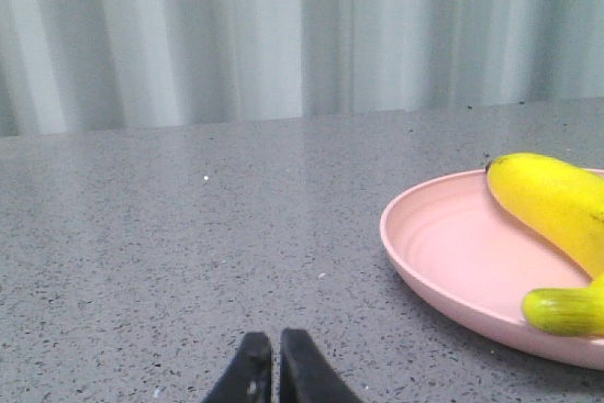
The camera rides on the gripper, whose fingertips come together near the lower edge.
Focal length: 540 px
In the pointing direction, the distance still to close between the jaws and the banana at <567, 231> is seventeen centimetres.
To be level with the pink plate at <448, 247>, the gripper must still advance twenty centimetres.
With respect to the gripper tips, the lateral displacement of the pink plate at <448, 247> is eleven centimetres right.
